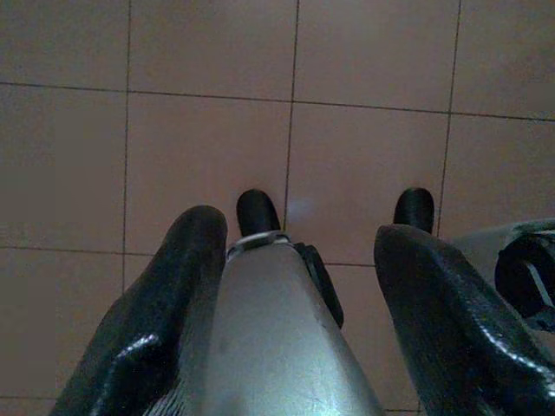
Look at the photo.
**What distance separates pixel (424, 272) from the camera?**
around 7.4 cm

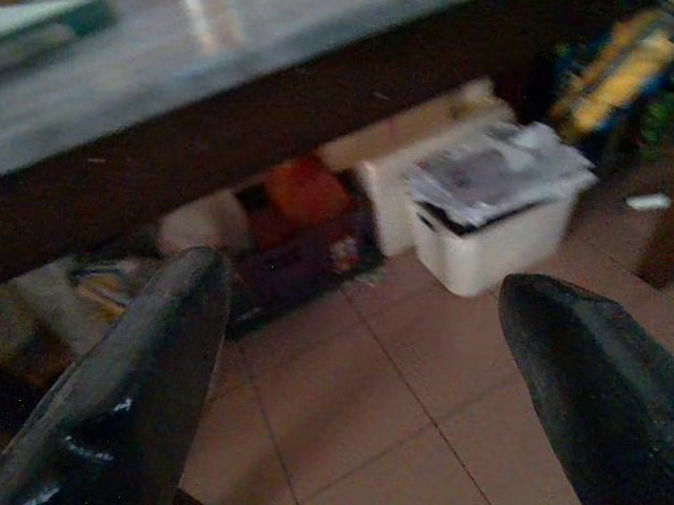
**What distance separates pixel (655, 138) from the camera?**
around 105.9 cm

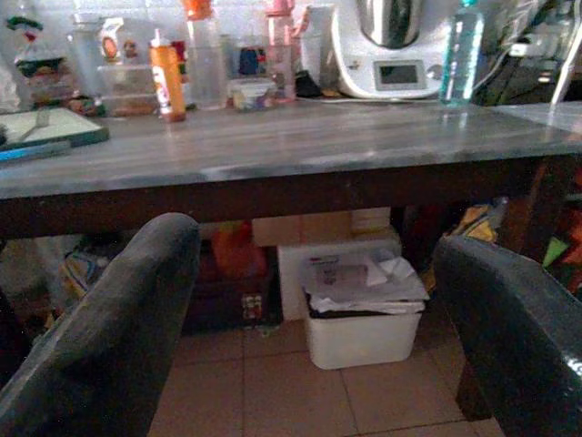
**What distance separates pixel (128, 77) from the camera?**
around 87.1 cm

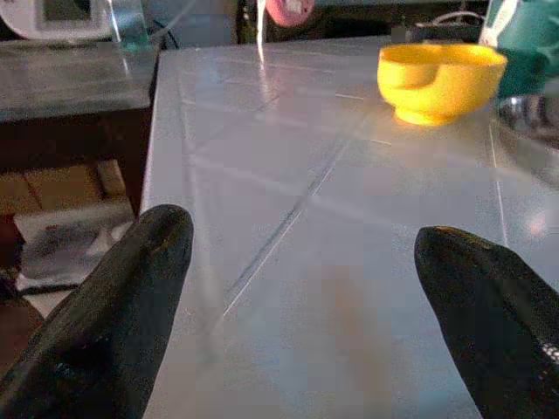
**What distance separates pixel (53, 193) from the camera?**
around 96.7 cm

